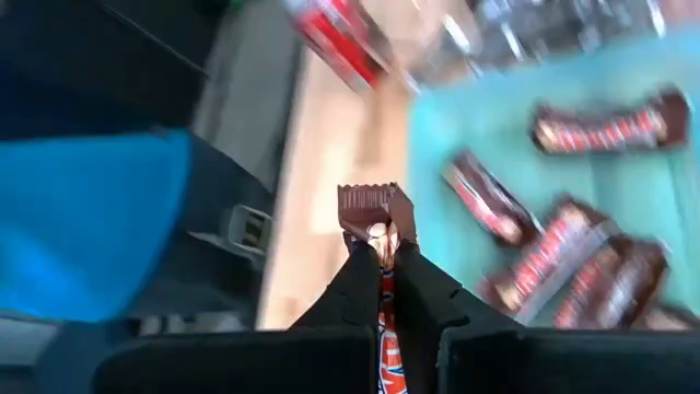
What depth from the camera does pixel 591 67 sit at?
9.26 inches

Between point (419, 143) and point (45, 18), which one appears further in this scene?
point (45, 18)

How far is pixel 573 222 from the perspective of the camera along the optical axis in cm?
23.8

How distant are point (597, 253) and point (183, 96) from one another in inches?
94.69

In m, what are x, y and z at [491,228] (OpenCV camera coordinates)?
(0.101, 0.024, 0.266)

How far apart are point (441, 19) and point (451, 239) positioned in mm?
246

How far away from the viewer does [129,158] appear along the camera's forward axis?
0.548 m

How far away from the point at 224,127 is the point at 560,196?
7.134 feet

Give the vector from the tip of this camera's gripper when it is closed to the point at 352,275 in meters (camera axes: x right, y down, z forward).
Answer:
(-0.012, -0.001, -0.028)

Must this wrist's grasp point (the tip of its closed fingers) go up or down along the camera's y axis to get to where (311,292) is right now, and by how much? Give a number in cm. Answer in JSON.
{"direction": "down", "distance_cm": 8.1}

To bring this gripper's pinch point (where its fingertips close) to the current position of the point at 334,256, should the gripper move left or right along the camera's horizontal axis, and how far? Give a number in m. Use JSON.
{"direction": "left", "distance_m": 0.034}

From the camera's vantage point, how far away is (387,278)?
0.297 ft

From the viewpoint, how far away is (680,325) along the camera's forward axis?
7.57 inches

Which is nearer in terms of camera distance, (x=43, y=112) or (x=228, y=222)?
(x=228, y=222)

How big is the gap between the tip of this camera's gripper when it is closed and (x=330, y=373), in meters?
0.074

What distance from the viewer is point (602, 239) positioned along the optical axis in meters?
0.229

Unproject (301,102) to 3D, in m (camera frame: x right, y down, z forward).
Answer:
(-0.074, -0.125, 0.469)

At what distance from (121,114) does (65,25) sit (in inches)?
17.61

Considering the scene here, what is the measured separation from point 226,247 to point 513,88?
32.1 centimetres

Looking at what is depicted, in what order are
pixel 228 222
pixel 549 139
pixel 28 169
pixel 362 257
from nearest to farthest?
pixel 362 257 → pixel 549 139 → pixel 228 222 → pixel 28 169

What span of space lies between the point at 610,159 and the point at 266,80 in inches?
82.48

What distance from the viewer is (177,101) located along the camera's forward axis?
7.049 ft

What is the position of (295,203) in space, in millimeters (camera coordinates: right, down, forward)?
(-72, 8, 416)

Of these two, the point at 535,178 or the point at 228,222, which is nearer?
the point at 535,178

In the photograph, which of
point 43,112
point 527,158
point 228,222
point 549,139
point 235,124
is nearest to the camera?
point 549,139

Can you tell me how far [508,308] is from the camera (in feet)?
0.802

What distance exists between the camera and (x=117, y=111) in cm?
185.6
